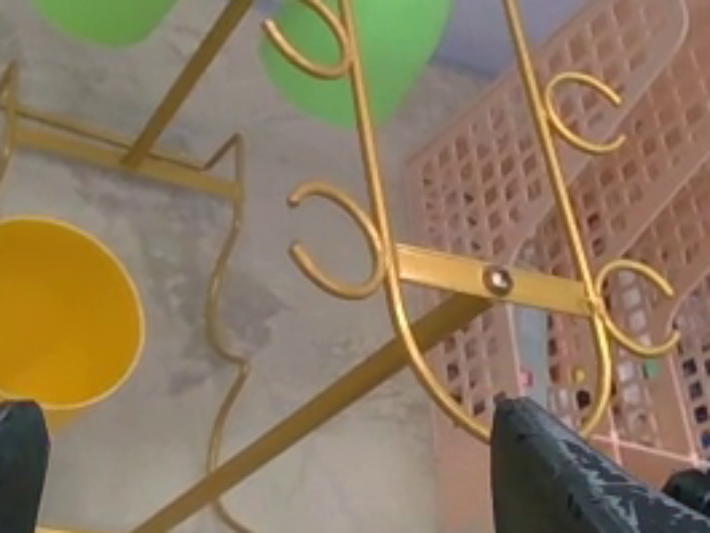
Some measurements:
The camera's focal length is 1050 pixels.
(1) How much more depth does pixel column 440, row 435 have than pixel column 108, row 510 in inches?
Solution: About 6.1 inches further away.
(2) Estimate how far from the lens pixel column 644, row 528 is. [inches]
Solution: 3.8 inches, roughly.
(3) How much is the distance from pixel column 625, row 413 to pixel column 475, row 488 in inches?
Solution: My estimate is 6.9 inches.
(4) Which object lies further away from the lens, pixel column 697, row 427 or pixel column 515, row 218?
Solution: I think pixel column 697, row 427.
(5) Which has more distance from the camera: pixel column 625, row 413 or pixel column 475, row 488?
Solution: Pixel column 625, row 413 is the farther one.
(6) what's the real distance pixel column 108, row 510 to pixel column 515, row 218
[inches]
Solution: About 13.0 inches apart.
(7) Taking depth into account, what's the distance between pixel column 644, row 528 and pixel column 697, row 427 in inches?
Solution: I get 31.1 inches.
